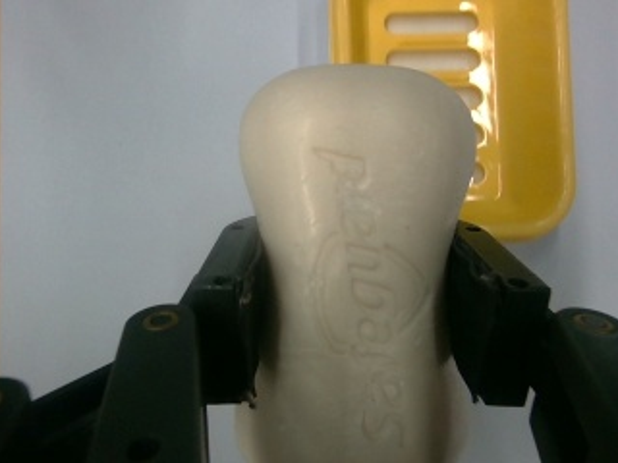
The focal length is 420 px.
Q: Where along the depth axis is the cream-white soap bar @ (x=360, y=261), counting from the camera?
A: 0.068 metres
